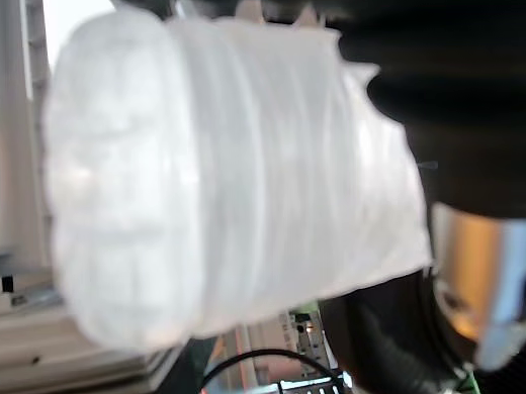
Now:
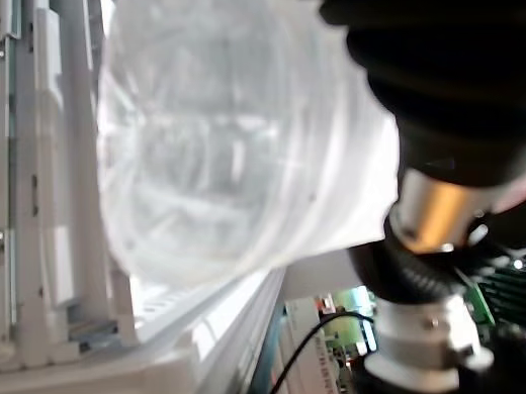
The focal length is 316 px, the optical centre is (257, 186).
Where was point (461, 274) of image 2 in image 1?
moved
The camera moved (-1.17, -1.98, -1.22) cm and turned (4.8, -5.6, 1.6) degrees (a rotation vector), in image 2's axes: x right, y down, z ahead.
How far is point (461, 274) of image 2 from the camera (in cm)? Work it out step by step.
In image 1: it moved, so can't triangulate
Depth: about 16.6 cm
